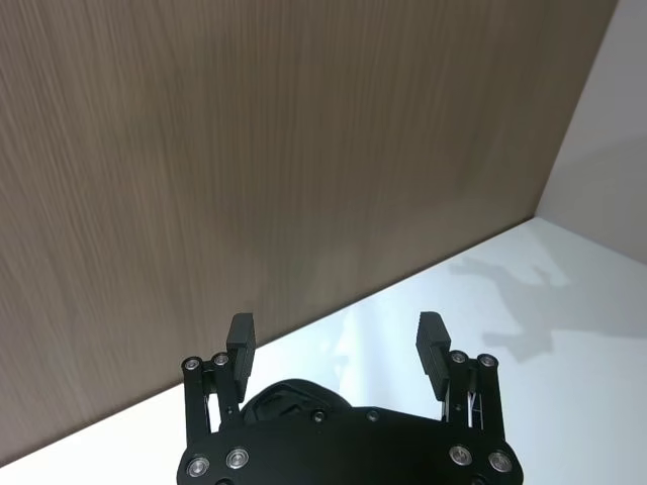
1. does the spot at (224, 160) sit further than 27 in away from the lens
No
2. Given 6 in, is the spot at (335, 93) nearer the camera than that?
No
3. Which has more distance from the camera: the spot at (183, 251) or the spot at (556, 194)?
The spot at (556, 194)
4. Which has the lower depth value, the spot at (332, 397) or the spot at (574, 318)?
The spot at (332, 397)
